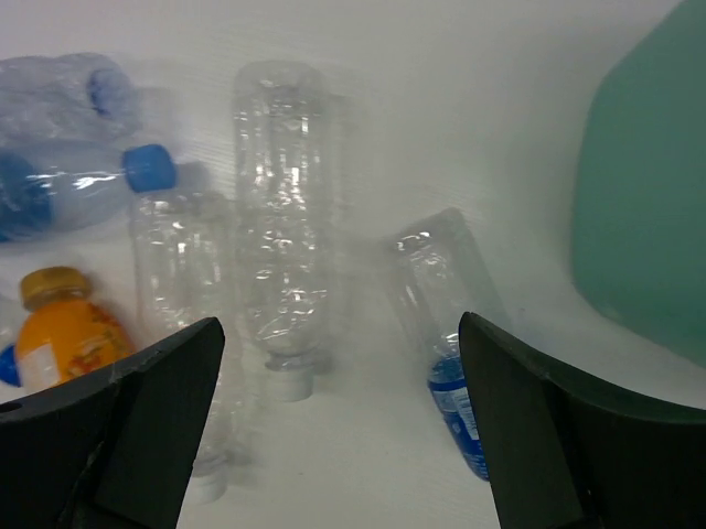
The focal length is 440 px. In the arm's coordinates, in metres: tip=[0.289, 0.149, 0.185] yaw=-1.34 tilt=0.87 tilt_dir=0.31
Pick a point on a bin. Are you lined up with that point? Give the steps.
Bin: pixel (651, 211)
Spot straight below the gripper: (370, 292)
Error right in the image ~ 0.167 m
Error up in the image ~ 0.049 m
Image right, in the arm's axes = (cos(yaw), sin(yaw)) = (cos(-1.34), sin(-1.34)) = (0.229, -0.973)
Image up, in the arm's axes = (-sin(yaw), cos(yaw)) = (0.973, 0.229)
Move = error right * image right + error up * image up = 0.167 * (0.229, -0.973) + 0.049 * (0.973, 0.229) = (0.086, -0.151) m
New position = tip + move = (0.289, 0.149) + (0.086, -0.151) = (0.375, -0.002) m
Distance to move = sqrt(0.086**2 + (-0.151)**2) = 0.174 m
Lined up (within 0.02 m)? 0.174 >= 0.02, so no
